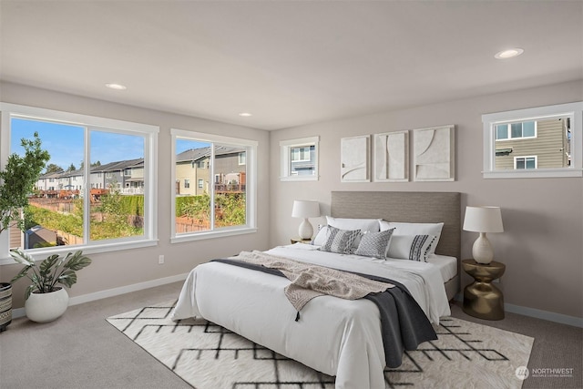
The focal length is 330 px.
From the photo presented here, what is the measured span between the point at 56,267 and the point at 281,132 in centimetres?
384

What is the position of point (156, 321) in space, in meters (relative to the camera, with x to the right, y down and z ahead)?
(-1.37, 1.28, 3.34)

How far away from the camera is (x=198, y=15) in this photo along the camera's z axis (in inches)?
82.4

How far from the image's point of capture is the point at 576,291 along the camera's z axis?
10.9 feet

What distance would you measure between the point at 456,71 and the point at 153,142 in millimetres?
3753

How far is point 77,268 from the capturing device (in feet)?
11.6

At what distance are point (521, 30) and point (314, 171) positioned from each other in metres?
3.49

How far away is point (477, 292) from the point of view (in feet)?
11.4

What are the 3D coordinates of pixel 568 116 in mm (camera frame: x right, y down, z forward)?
(2848, -804, 3387)

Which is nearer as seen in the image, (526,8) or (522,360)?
(526,8)

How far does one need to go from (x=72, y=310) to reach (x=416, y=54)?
431 centimetres

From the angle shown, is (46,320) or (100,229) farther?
(100,229)

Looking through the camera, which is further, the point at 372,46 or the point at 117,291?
the point at 117,291

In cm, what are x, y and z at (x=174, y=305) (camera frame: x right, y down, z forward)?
(-135, 128, 380)

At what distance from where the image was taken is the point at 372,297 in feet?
7.91

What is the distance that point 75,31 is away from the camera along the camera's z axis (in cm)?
230

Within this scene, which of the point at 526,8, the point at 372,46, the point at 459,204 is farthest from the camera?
the point at 459,204

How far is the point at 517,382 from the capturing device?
2307 mm

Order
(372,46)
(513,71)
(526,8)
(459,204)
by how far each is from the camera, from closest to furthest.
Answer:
(526,8) → (372,46) → (513,71) → (459,204)

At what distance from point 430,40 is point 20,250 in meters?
4.30

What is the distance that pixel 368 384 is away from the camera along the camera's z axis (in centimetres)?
205

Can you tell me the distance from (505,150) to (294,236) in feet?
11.0

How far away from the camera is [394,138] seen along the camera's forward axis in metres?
4.48
